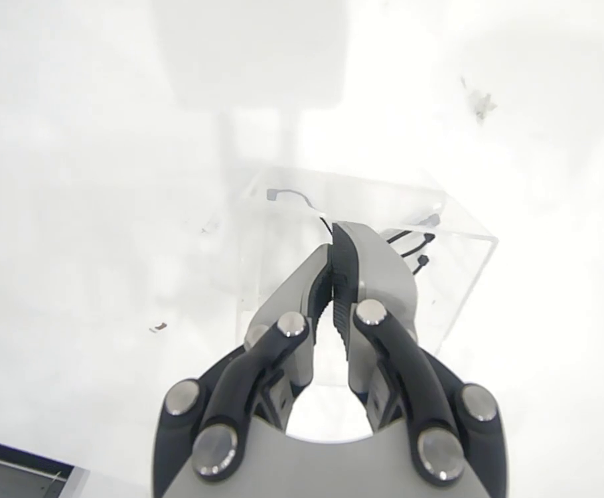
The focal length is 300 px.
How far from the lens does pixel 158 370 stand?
0.212 metres

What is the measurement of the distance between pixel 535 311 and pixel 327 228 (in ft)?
0.464

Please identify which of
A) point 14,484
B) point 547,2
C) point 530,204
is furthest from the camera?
point 14,484

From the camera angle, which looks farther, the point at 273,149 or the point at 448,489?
the point at 273,149

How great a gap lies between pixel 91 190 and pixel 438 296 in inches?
7.31

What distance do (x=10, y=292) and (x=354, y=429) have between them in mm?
245

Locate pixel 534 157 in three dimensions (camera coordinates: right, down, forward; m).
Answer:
(0.106, -0.042, 0.123)

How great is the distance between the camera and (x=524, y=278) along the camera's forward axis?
0.515ft

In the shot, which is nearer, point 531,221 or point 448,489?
point 448,489

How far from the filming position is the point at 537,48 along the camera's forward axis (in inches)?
4.05

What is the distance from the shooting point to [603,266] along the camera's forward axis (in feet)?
0.492

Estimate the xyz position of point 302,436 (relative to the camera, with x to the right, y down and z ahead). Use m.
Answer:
(0.002, 0.155, 0.249)

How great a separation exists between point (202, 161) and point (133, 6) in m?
0.055

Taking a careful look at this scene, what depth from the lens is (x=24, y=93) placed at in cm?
12.5

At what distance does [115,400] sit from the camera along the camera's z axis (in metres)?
0.231

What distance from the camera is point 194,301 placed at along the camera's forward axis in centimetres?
17.7

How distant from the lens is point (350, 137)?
0.125m
